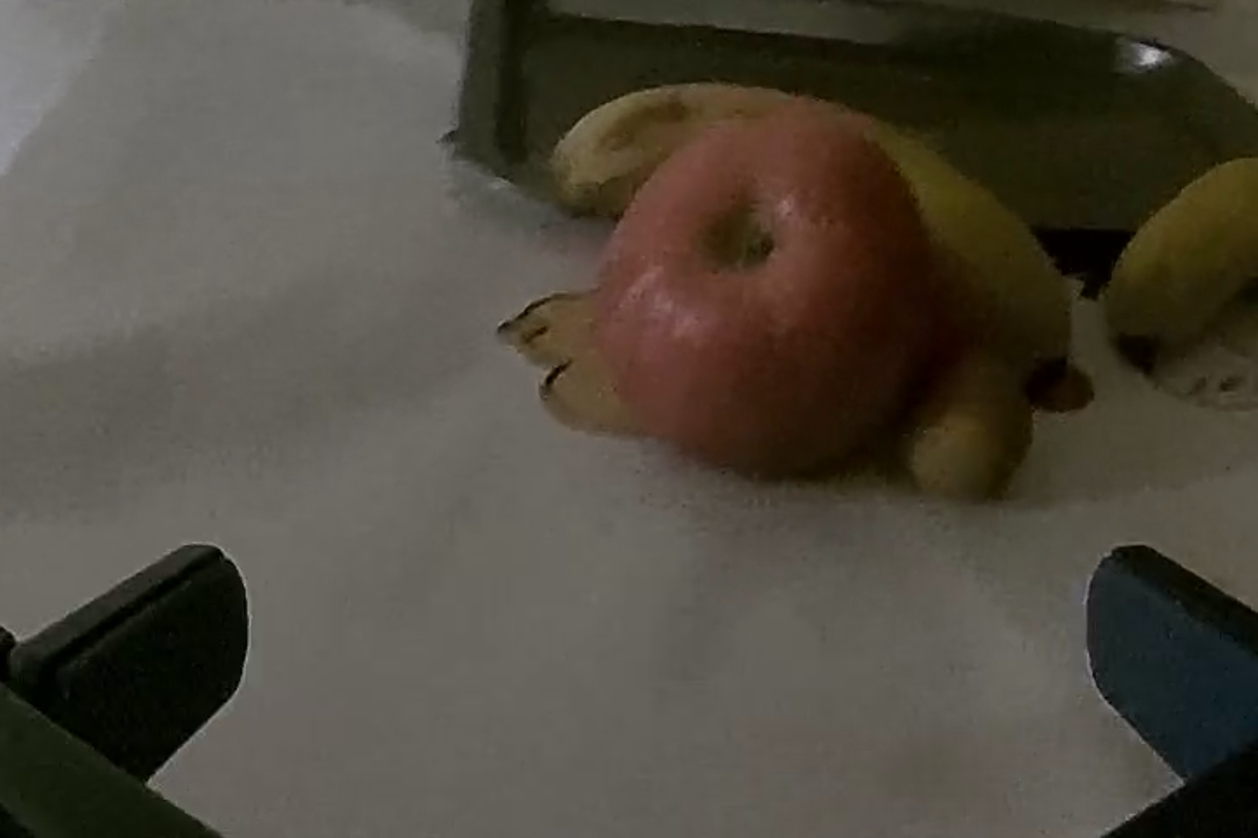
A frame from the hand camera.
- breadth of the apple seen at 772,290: 6 cm
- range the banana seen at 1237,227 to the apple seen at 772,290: 17 cm
